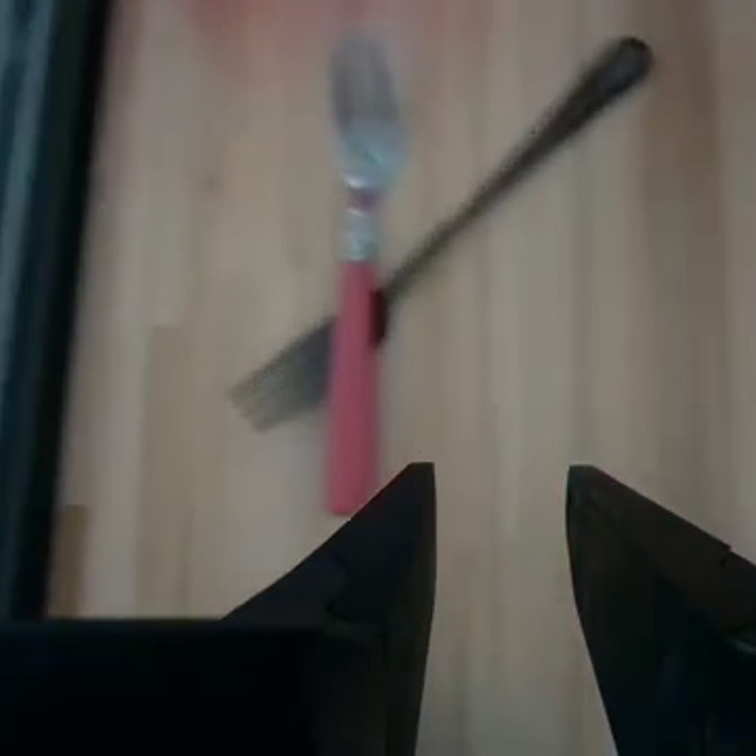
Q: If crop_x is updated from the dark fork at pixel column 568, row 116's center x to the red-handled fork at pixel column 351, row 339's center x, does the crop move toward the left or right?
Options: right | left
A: left
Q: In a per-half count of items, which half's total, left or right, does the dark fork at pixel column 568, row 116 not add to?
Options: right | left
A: left
